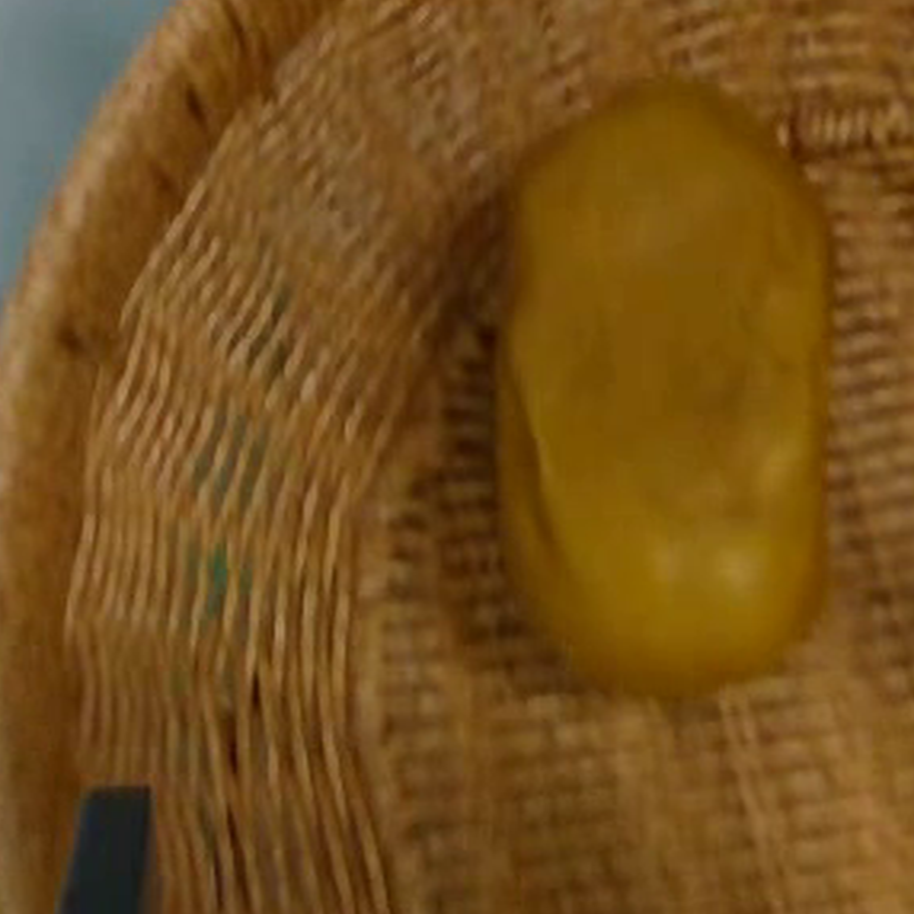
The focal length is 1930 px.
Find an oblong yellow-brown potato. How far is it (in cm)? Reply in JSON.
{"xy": [669, 394], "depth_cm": 25.8}
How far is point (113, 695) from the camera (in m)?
0.292
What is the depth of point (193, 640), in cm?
30.2
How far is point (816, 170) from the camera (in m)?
0.313
